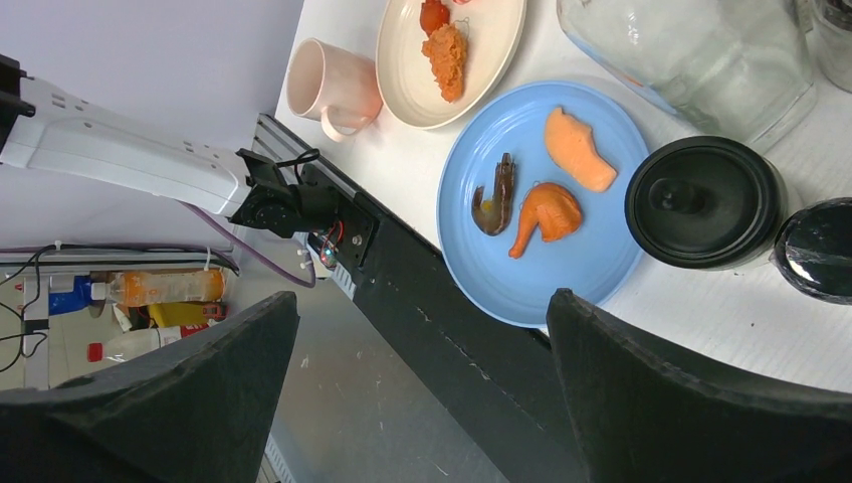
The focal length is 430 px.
How far is the pink mug seen at x=333, y=88 from where the fingertips are? Roughly is fine.
39 cm
The black-lidded jar seen at x=711, y=201 or the blue plate seen at x=587, y=262: which one is nearer the fingertips?
The black-lidded jar
how far r the fingers from the cream plate seen at x=489, y=19
Roughly is fine.
36 cm
